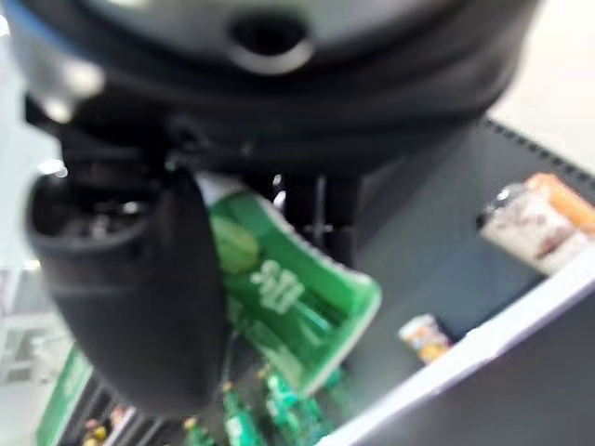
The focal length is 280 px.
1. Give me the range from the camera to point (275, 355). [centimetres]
8.4 centimetres
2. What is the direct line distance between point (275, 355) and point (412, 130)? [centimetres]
7.0 centimetres
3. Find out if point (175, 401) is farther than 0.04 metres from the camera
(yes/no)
yes
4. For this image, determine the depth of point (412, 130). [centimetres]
5.6 centimetres
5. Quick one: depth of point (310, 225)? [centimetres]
12.6 centimetres
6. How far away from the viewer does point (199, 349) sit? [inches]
2.7 inches
